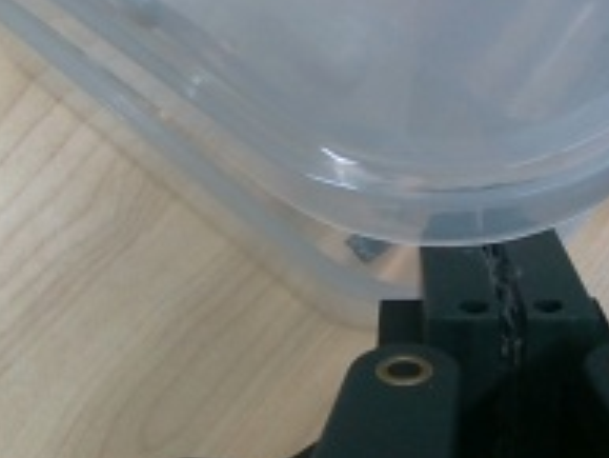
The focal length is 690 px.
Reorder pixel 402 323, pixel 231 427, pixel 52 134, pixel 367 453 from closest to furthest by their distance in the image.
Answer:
pixel 367 453
pixel 402 323
pixel 231 427
pixel 52 134

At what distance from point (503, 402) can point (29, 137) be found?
7.66 inches

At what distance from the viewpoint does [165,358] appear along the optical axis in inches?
8.63

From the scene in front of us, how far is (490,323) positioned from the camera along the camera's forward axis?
8.4 centimetres

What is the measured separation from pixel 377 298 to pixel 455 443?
15.7 centimetres

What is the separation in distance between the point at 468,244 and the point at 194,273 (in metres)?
0.128

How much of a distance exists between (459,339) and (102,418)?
15.9cm

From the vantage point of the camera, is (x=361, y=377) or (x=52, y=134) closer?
(x=361, y=377)

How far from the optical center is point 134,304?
223 mm

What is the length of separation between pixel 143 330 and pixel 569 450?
0.164m

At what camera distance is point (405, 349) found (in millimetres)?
82

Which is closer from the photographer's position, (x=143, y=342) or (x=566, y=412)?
(x=566, y=412)

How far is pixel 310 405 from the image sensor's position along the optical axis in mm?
215

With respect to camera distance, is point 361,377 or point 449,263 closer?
point 361,377

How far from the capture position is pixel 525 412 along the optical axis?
8.2 cm

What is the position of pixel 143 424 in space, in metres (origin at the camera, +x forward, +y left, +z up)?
(0.215, 0.048, -0.060)

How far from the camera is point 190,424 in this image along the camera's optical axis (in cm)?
21.5

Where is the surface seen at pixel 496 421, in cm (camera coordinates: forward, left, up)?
(8.5, -2.5, -2.5)

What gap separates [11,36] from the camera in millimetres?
244

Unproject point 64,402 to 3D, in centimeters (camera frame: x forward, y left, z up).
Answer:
(21.7, 7.0, -5.2)

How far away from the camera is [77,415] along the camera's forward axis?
216 mm

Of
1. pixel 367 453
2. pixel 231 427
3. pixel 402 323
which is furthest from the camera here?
pixel 231 427

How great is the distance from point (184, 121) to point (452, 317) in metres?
0.167
